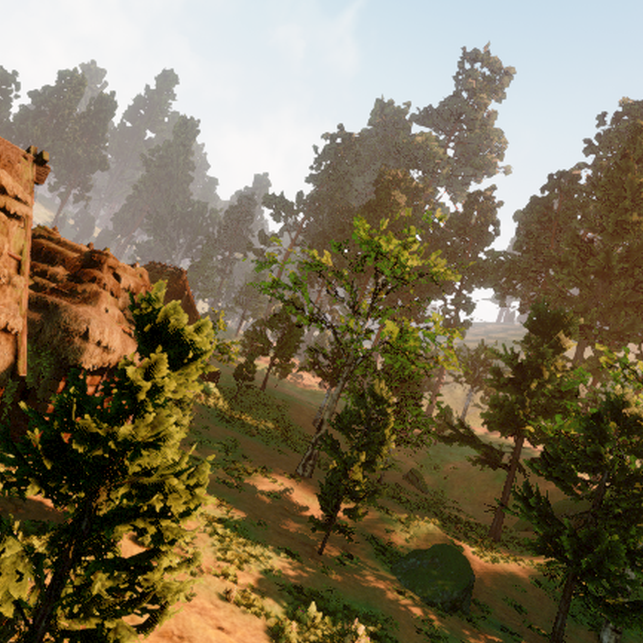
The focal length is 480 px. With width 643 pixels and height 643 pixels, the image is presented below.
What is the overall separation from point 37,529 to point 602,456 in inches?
600

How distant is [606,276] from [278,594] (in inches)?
1661

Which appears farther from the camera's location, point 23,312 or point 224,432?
point 224,432

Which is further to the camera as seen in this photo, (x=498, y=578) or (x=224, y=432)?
(x=224, y=432)

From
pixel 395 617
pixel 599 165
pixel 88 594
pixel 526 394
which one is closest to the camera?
pixel 88 594

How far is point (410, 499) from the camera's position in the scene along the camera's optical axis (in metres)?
28.2

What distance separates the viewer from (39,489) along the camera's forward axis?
4.84 metres

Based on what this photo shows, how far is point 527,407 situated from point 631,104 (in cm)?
5111

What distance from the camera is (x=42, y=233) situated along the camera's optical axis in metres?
16.6

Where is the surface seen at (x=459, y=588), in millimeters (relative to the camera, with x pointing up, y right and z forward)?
(-9108, 4718, 17061)

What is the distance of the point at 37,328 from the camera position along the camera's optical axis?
14156 mm

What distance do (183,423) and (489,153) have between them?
74.2 metres

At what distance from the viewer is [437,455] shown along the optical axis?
39.8 meters

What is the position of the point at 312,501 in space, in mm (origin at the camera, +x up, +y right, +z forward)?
(-7990, -424, 21877)

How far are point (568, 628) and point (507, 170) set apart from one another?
69940mm

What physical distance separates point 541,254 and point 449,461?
25665mm

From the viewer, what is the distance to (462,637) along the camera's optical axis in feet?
49.6

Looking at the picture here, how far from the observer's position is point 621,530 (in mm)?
14099

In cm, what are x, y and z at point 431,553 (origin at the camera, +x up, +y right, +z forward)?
(-861, 409, 1850)

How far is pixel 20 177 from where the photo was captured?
1165cm

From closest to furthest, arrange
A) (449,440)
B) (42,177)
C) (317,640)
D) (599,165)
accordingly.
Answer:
(317,640)
(42,177)
(449,440)
(599,165)

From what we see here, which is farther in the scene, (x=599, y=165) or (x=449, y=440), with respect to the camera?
(x=599, y=165)

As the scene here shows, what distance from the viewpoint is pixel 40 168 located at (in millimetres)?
12380
